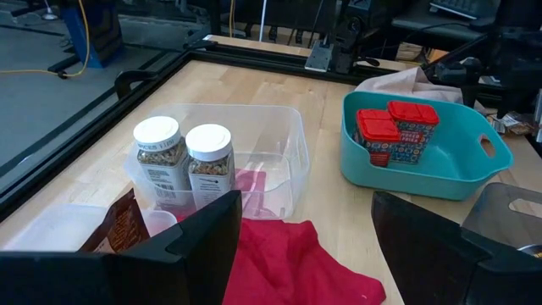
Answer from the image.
L/R offset to the brown packet @ 121,232 from the tips? Measure in cm. Use signs: + is right. Answer: -12.6
How far do the fingertips need to slide left or right to match up with the teal plastic tray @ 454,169? Measure in cm. Count right as positive. Answer: 26.9
How much further along its pointing direction must the tool tip go to reach the level of the brown packet @ 121,232? Measure in cm. Answer: 7.8
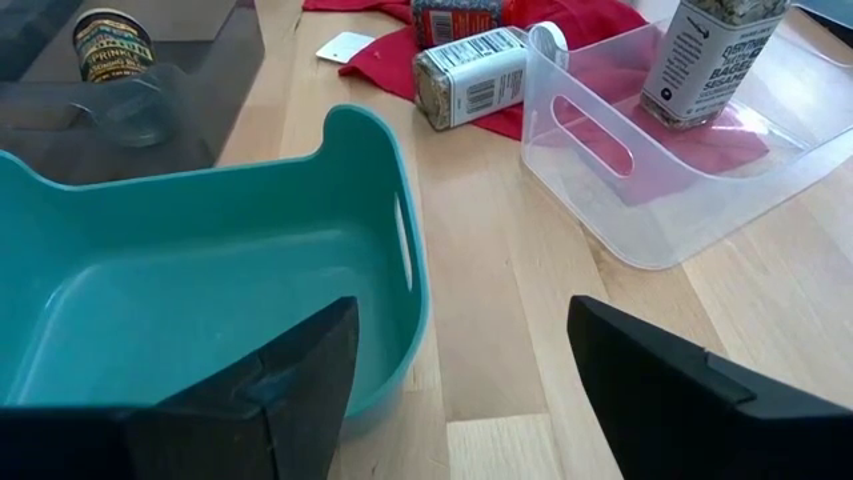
L/R offset to the teal tray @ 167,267 from the tips? Measure in cm. Count right as positive. Answer: -15.8
How far do the fingertips need to slide left or right to match up with the small white tag @ 344,46? Measure in cm. Positive means right. Answer: -8.4
How much further along its pointing direction must the tool tip go to reach the level of the small white tag @ 344,46? Measure in cm. Answer: 32.4
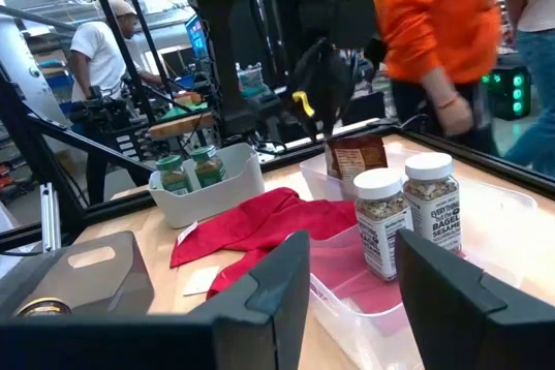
L/R offset to the brown packet from the tips? Measure in cm. Use signs: + is right. Answer: 3.1
How much further along its pointing direction must the tool tip go to reach the level of the brown packet? Measure in cm. Answer: 32.7
